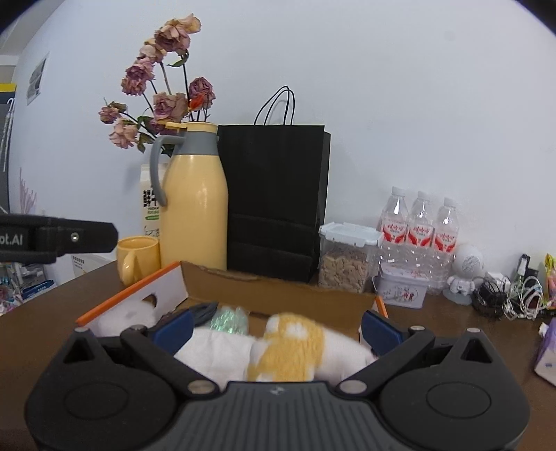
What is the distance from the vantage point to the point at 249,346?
0.293m

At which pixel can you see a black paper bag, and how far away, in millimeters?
(275, 201), 529 millimeters

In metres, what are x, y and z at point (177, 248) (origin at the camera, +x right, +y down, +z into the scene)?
(-0.187, -0.003, 0.453)

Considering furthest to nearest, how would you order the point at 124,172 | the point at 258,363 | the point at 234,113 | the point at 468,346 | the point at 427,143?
the point at 124,172
the point at 234,113
the point at 427,143
the point at 258,363
the point at 468,346

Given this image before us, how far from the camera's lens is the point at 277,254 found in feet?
1.803

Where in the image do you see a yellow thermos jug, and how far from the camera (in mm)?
(193,201), 433 mm

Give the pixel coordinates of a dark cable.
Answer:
(205, 310)

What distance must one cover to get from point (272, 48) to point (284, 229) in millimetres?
491

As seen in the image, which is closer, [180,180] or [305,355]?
[305,355]

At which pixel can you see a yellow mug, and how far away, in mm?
[137,258], 440 mm

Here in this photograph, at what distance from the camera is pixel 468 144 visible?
453 mm

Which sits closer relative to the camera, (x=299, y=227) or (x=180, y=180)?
(x=180, y=180)

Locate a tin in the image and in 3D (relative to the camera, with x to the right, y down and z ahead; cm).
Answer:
(402,289), at (24.5, 7.8, 46.4)

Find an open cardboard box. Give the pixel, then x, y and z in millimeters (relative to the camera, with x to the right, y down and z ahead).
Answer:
(278, 294), at (0, 67, 389)

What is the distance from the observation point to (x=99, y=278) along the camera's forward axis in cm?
46.4

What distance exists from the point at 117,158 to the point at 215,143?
59.5 centimetres

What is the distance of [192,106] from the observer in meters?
0.399

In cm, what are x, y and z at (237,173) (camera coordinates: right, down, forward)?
(-9.0, -16.9, 54.9)

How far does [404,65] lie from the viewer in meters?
0.447

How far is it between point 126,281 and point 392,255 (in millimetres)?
544

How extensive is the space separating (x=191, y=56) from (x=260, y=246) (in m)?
0.630

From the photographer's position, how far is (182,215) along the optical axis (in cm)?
43.6

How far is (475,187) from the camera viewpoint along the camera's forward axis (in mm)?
475
